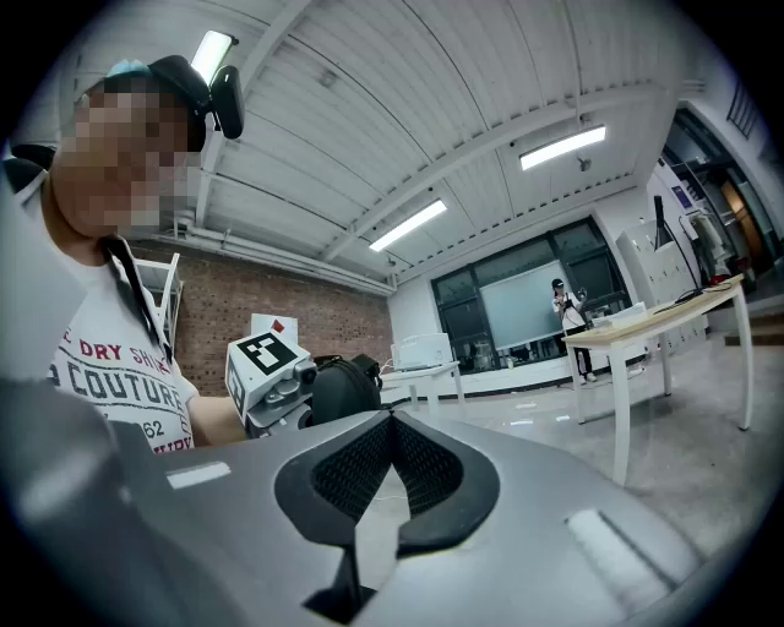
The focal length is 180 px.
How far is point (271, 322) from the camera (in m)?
1.921
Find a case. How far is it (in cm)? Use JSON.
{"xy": [343, 385], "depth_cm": 13.2}
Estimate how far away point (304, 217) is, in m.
2.241
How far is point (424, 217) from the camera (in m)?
2.216
